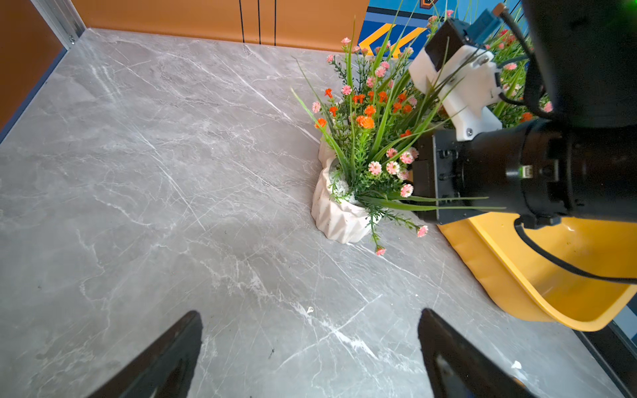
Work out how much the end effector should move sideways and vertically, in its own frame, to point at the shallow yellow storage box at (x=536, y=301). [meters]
right by 0.226 and down by 0.103
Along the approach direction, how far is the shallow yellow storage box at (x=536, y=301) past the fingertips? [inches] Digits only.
3.6
